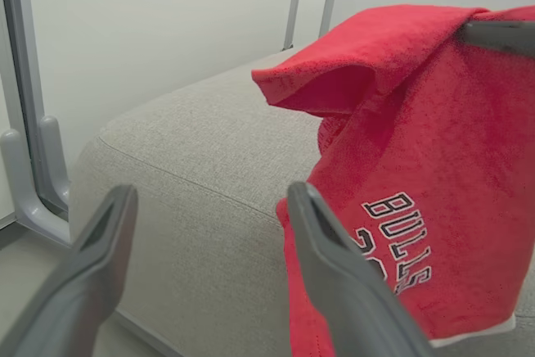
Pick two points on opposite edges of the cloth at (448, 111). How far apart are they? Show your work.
Physical span ≈ 16.1 cm
Endpoints: (392, 7), (529, 260)
Span in the image = √((529 − 392)² + (260 − 7)²) = 288 px
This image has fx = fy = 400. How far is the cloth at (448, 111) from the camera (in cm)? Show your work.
Depth = focal length × physical span / span in the image = 400 × 16.1 / 288 = 22.4 cm
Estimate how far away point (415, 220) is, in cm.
22.3
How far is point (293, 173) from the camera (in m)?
0.390
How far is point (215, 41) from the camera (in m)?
1.127
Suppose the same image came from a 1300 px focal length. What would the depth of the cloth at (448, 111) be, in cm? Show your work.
Depth = focal length × physical span / span in the image = 1300 × 16.1 / 288 = 72.7 cm
